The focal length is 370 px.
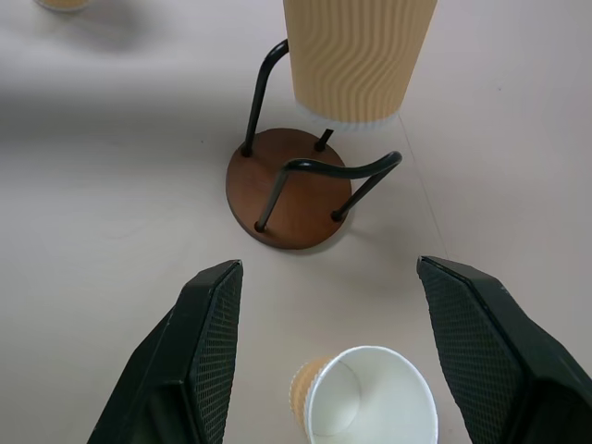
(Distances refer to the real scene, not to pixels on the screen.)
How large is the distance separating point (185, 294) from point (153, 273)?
0.680ft

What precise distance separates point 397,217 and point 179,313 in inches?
10.67

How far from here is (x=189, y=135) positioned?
0.300 metres

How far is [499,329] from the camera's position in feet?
0.217

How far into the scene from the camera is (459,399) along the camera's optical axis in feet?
0.265

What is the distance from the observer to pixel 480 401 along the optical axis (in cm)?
7.2

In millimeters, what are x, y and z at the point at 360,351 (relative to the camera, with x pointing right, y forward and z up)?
(41, 215, -77)

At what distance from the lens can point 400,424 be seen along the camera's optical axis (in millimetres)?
214

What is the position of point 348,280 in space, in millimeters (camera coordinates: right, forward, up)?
(46, 292, -47)

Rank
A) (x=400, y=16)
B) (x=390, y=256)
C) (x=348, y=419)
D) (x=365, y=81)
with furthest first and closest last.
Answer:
(x=390, y=256) > (x=348, y=419) > (x=365, y=81) > (x=400, y=16)

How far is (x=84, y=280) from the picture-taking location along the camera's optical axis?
25.4 cm

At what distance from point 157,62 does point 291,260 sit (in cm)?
20.4

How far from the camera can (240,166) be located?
29.7cm

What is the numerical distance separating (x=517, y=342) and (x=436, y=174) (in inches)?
11.75

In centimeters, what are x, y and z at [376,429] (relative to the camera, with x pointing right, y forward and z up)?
(5.5, 23.3, -13.4)

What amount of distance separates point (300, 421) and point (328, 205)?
0.159m

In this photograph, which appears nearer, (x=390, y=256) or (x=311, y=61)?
(x=311, y=61)

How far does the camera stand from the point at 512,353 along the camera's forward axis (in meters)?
0.062

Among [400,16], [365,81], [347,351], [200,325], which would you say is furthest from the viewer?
[347,351]

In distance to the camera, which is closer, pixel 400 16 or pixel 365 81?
pixel 400 16

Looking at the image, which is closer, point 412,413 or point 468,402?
point 468,402

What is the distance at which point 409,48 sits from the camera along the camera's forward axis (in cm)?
15.9

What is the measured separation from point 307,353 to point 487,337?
0.709 feet
